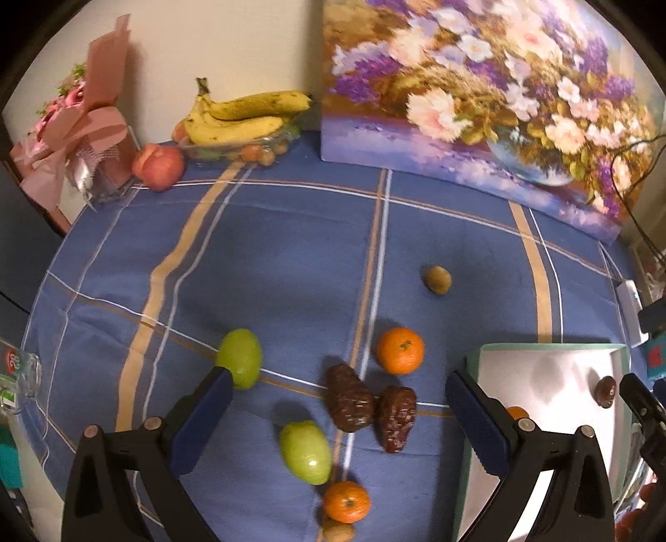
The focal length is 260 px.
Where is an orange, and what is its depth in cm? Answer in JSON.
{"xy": [401, 347], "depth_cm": 18.8}
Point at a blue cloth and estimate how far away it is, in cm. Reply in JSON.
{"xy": [308, 253], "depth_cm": 25.7}
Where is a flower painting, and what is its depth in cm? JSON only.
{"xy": [521, 125], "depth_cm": 21.5}
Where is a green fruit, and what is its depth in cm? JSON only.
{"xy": [239, 352], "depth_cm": 18.4}
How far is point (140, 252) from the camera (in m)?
0.264
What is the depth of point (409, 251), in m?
0.257
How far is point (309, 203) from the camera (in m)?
0.289
